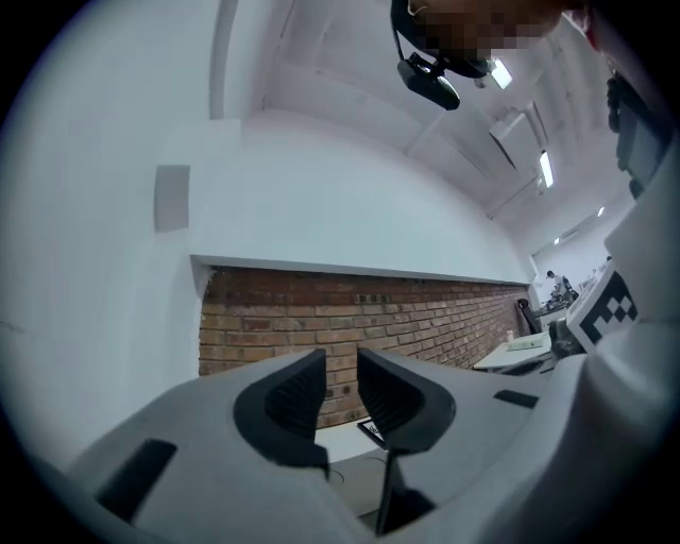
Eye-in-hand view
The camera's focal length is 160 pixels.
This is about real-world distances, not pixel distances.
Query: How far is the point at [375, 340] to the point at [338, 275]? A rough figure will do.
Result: 37 centimeters
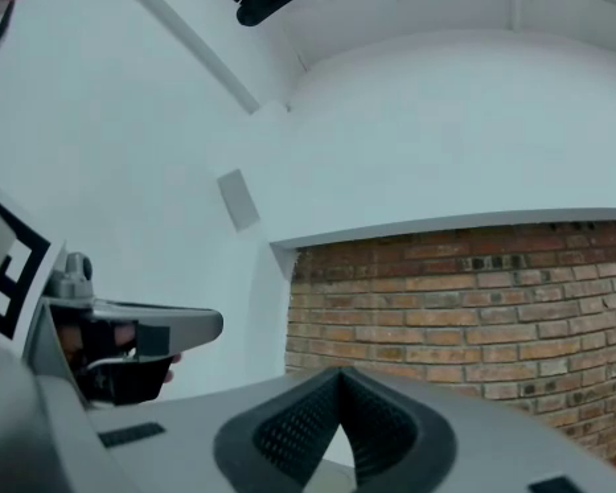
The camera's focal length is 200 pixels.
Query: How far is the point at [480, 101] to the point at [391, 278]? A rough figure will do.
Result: 83 centimeters
